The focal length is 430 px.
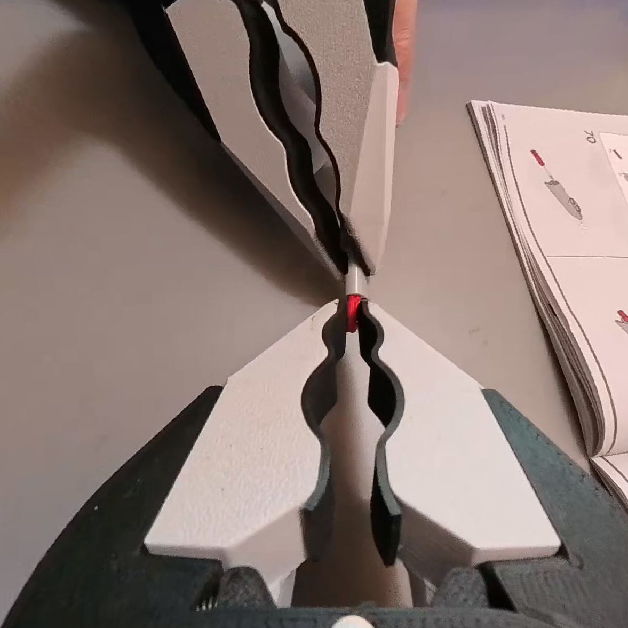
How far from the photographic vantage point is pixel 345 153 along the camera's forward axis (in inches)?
5.40

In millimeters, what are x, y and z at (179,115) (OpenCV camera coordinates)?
(-60, -89, 210)

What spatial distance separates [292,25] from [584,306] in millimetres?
156

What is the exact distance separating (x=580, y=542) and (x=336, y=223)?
0.414 ft

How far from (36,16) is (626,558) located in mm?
295

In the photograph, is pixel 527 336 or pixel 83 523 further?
pixel 527 336

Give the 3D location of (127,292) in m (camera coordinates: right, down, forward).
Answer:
(-0.068, -0.007, 0.168)

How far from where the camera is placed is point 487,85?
10.03 inches

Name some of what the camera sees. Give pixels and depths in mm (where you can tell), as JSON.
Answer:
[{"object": "grey table", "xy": [7, 331], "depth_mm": 156}, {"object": "red pin", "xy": [351, 314]}]

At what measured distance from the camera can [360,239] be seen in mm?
148

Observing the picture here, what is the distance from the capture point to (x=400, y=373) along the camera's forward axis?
9.7cm

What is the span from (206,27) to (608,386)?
0.623 feet

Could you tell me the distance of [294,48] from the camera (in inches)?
9.45

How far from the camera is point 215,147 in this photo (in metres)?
0.204

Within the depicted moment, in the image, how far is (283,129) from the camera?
150 mm

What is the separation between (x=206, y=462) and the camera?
3.03 inches
